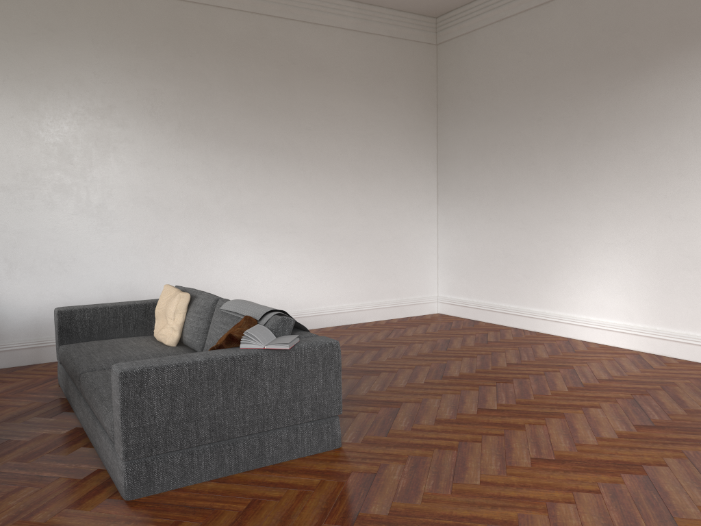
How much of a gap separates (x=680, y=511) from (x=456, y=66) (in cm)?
639

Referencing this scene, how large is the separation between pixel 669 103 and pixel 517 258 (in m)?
2.35

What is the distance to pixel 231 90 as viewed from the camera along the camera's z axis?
672 cm

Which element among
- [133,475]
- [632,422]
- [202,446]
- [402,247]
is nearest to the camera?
[133,475]

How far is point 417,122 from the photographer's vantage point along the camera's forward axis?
8117 millimetres

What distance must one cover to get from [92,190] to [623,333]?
5.49 metres

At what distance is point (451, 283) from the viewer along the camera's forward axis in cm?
826

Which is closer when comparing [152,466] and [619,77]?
[152,466]

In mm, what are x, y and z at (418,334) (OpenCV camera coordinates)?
(784, 671, 6990)

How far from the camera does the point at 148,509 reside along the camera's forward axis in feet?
9.38

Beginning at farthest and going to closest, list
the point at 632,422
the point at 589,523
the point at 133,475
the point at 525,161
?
the point at 525,161, the point at 632,422, the point at 133,475, the point at 589,523

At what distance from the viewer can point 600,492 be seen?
116 inches

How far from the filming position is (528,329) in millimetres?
7125

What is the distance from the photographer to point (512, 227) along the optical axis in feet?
23.8

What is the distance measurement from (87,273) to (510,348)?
14.2ft

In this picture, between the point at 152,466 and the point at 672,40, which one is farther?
the point at 672,40

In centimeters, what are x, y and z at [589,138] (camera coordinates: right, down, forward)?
(248, -143, 629)

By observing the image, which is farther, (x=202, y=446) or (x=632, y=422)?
(x=632, y=422)

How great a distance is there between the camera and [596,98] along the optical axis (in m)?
6.19

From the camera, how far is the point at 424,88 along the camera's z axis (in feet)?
26.7

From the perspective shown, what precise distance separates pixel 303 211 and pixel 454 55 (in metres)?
2.91

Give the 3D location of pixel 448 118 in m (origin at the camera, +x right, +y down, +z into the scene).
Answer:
(1.31, -2.10, 8.09)

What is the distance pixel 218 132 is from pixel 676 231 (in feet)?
15.5
